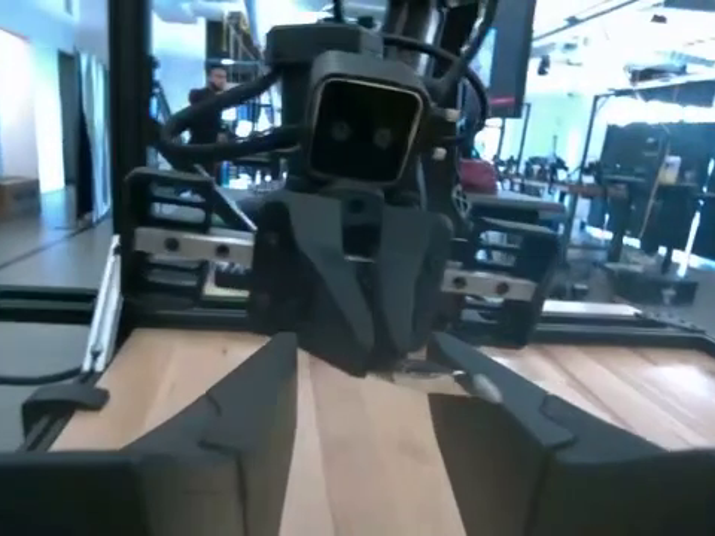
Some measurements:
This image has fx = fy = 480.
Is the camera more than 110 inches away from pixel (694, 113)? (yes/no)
yes
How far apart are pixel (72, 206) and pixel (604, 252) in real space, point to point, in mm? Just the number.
5090
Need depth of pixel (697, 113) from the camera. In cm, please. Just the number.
438
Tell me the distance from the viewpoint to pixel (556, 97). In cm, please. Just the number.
490
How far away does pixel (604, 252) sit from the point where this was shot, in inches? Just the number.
172
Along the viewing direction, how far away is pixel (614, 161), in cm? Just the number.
448
